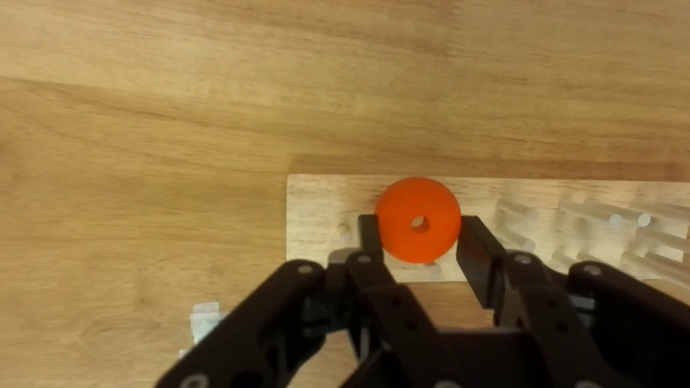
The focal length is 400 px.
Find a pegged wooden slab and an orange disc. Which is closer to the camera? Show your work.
Pegged wooden slab: at (329, 198), depth: about 18.6 cm
Orange disc: at (418, 206), depth: about 16.2 cm
Depths: 16.2 < 18.6
Closer: orange disc
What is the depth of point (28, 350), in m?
0.192
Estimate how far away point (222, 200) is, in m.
0.192
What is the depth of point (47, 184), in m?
0.181
